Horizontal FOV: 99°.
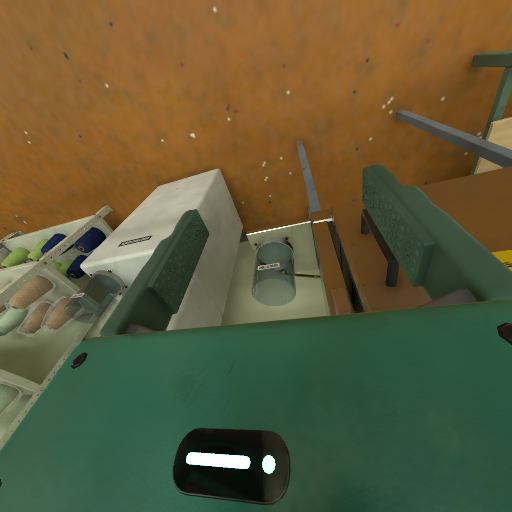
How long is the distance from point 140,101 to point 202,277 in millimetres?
1014

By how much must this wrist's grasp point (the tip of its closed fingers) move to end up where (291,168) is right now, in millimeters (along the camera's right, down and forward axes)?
(202, -496, 1170)

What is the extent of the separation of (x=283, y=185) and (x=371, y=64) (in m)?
0.68

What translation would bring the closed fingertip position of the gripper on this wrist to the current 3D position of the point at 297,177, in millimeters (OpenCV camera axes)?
(244, -454, 1203)

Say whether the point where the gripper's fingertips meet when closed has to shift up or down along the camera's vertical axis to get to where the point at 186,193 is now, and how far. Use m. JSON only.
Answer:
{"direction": "up", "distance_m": 0.300}

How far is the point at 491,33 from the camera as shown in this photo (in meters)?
0.89

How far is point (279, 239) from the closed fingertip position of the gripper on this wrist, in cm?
52.8

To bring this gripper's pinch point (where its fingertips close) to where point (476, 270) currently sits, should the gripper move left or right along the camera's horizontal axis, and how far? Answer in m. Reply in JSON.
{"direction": "right", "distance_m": 0.046}

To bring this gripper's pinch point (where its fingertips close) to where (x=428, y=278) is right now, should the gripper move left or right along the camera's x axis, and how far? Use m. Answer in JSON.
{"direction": "right", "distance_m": 0.049}

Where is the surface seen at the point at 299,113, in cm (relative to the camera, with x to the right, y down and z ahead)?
(22.6, -73.9, 112.5)

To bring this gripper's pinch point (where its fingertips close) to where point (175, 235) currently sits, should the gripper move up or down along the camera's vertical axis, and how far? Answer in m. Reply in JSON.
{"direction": "down", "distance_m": 0.021}

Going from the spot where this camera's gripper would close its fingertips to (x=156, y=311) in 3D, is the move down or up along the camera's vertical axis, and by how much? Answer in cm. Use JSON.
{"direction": "down", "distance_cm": 5.9}

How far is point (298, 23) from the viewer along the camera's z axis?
0.92 m

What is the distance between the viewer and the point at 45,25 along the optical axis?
38.71 inches

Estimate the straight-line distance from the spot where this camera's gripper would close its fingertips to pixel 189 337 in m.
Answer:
0.11

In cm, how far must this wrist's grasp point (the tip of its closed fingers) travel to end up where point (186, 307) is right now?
71.2

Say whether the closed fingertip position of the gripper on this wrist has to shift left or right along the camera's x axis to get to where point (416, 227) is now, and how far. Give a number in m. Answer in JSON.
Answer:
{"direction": "right", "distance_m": 0.044}

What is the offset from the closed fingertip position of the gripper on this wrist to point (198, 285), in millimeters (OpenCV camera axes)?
(-244, 151, 729)

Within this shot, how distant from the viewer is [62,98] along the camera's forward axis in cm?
116.7

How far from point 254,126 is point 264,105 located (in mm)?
108
